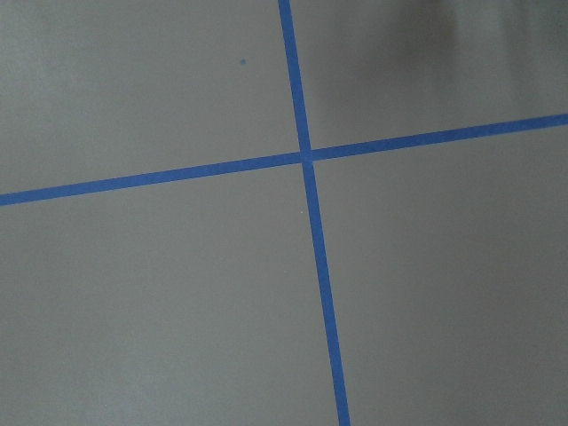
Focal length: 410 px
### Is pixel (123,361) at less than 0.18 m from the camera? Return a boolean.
False

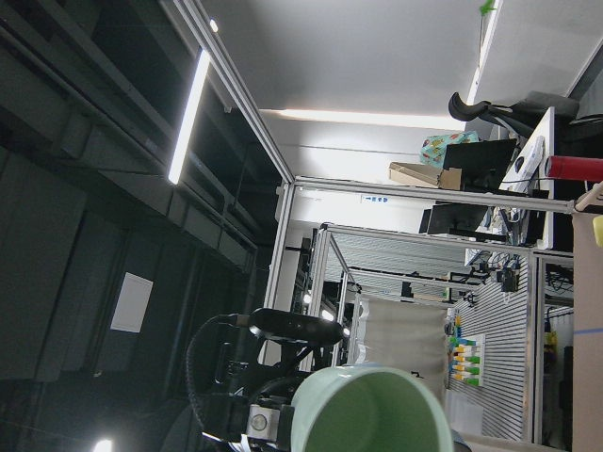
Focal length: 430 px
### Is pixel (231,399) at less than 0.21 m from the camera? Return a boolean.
False

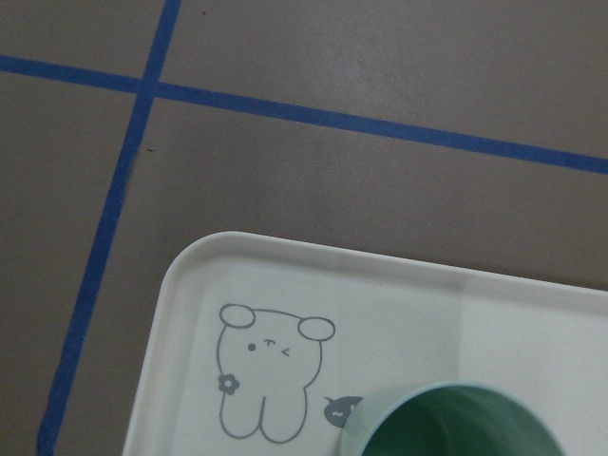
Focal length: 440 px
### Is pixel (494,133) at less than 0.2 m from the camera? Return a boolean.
False

